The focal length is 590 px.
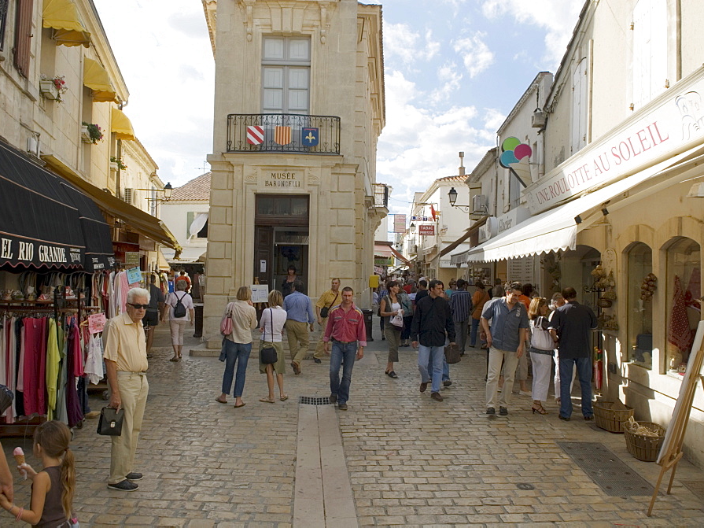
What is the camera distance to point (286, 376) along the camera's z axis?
10634 mm

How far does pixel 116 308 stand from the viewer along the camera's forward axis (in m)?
8.70

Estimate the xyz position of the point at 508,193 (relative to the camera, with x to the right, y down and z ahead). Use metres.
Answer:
(4.79, -2.14, 18.27)

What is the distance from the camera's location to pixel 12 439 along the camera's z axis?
6333 millimetres

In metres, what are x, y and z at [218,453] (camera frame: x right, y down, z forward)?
(-1.38, 1.95, 6.10)

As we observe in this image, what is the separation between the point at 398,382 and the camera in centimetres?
1011

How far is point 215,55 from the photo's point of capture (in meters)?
14.2

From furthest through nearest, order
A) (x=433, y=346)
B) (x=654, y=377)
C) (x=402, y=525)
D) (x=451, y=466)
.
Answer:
(x=433, y=346), (x=654, y=377), (x=451, y=466), (x=402, y=525)

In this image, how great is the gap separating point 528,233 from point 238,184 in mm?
7748

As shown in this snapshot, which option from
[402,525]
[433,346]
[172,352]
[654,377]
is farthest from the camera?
[172,352]

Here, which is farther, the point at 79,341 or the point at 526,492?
the point at 79,341

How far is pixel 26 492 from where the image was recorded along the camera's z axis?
4841 millimetres

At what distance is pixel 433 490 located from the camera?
5.22m

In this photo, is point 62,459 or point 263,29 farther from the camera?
point 263,29

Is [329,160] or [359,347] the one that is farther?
[329,160]

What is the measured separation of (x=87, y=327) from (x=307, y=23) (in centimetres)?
1022

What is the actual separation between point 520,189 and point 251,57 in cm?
799

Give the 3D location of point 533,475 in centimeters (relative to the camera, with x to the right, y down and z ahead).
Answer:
(171, 199, 561)

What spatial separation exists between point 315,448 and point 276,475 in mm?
915

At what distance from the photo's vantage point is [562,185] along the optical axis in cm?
1075

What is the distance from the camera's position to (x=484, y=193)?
23.5 metres

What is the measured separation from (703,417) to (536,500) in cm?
209

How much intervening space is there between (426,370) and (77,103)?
9239mm
